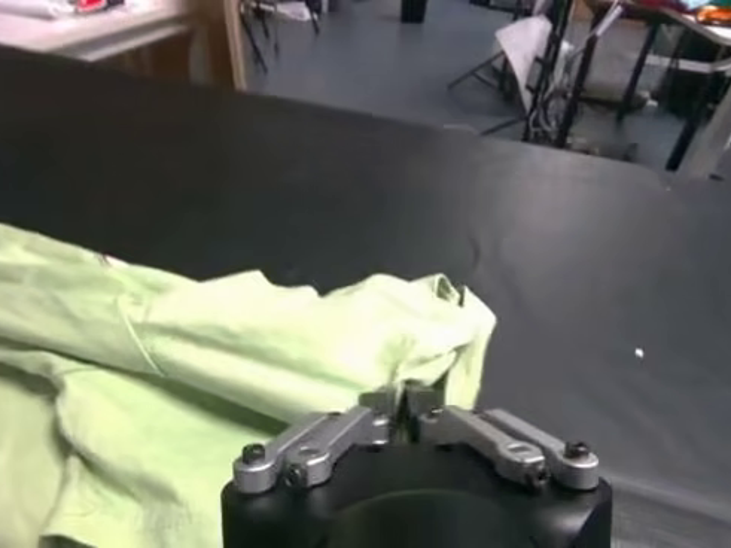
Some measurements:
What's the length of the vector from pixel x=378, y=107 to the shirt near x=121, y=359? about 2.848 metres
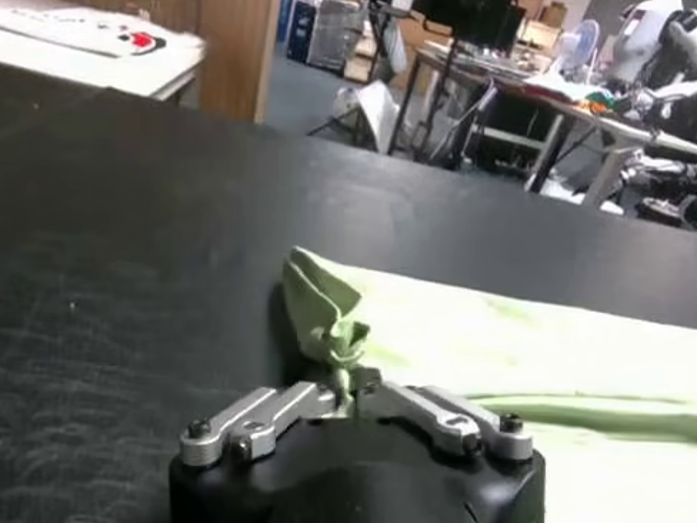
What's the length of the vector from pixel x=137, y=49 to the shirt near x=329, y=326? about 0.641 metres
